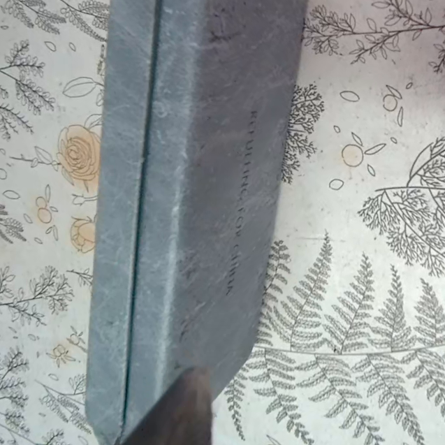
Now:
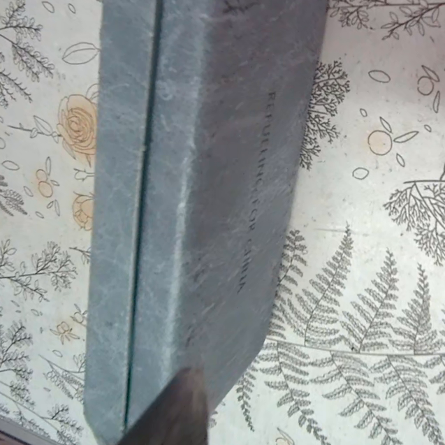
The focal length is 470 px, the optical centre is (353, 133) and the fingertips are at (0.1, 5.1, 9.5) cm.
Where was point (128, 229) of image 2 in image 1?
[128, 233]
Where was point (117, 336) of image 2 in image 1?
[117, 334]
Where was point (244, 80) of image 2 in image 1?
[228, 99]
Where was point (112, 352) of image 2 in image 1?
[112, 350]
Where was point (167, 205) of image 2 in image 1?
[162, 209]
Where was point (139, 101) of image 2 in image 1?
[138, 119]
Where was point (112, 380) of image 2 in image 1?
[111, 377]
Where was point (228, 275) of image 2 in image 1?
[217, 276]
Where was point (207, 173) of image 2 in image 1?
[198, 180]
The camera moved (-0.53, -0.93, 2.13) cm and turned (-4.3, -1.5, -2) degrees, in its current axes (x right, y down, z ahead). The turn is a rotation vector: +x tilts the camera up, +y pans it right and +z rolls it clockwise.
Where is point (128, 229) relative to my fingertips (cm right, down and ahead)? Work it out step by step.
Match in image 1: (128, 233)
Lens distortion: small
Corrected for the turn = (128, 233) rotated by (4.3, 1.5, 2) degrees = (143, 188)
Shift in y = 188 - 229 = -41 px
Pixels from centre = 188 - 133 = 55 px
Depth = (focal length × move down - pixels from centre × move ahead) / shift = (470 × (-0.93) - 55 × 2.13) / (-41) = (-437.1 - 117.15) / (-41) = -554.25 / (-41) = 13.5 cm
Right of the camera ≈ -6.5 cm
Down from the camera ≈ 2.6 cm
Offset = (right, down, depth) - fingertips = (-6.5, 2.6, 13.5) - (0.1, 5.1, 9.5) = (-6.6, -2.5, 4.0) cm
Between the fingers? no
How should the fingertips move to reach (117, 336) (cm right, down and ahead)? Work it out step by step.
Match in image 1: (117, 334)
Lens distortion: small
Corrected for the turn = (117, 334) rotated by (4.3, 1.5, 2) degrees = (132, 284)
Shift in y = 284 - 336 = -52 px
Pixels from centre = 284 - 133 = 151 px
Depth = (focal length × move down - pixels from centre × move ahead) / shift = (470 × (-0.93) - 151 × 2.13) / (-52) = (-437.1 - 321.63) / (-52) = -758.73 / (-52) = 14.6 cm
Right of the camera ≈ -7.3 cm
Down from the camera ≈ 5.9 cm
Offset = (right, down, depth) - fingertips = (-7.3, 5.9, 14.6) - (0.1, 5.1, 9.5) = (-7.4, 0.8, 5.1) cm
Between the fingers? no
